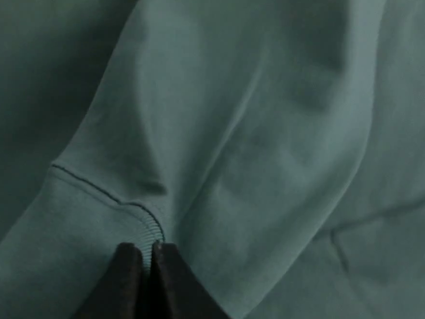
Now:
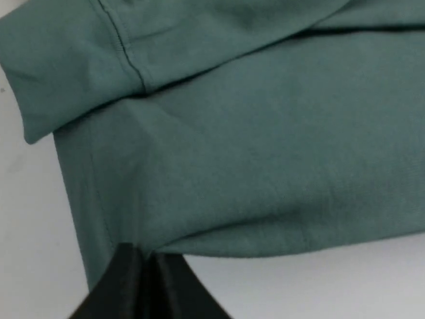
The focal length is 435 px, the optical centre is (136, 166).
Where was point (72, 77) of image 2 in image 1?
out of view
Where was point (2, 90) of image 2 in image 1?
out of view
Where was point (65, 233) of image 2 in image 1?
out of view
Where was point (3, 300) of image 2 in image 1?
out of view
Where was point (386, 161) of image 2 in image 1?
out of view
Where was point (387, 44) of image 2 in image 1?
out of view
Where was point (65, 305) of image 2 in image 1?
out of view
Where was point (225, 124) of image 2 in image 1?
out of view
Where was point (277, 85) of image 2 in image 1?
out of view
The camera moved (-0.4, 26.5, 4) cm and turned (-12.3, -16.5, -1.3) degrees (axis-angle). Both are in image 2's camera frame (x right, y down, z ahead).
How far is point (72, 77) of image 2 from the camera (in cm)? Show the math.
Match in image 1: out of view, so can't triangulate
Depth by eye ~ 22.5 cm
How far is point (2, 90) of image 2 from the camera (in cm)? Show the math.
Match in image 1: out of view, so can't triangulate
Depth by eye ~ 26.7 cm
